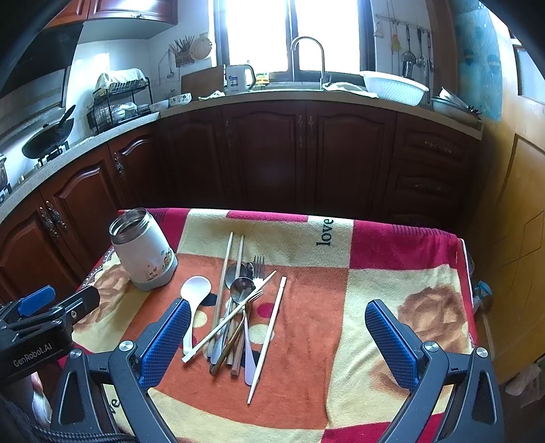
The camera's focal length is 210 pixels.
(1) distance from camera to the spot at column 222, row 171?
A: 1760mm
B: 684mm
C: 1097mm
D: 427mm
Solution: C
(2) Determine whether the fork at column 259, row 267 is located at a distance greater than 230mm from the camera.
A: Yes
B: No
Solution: A
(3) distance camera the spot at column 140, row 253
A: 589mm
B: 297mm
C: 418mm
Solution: B
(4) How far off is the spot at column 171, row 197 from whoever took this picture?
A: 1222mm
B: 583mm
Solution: A
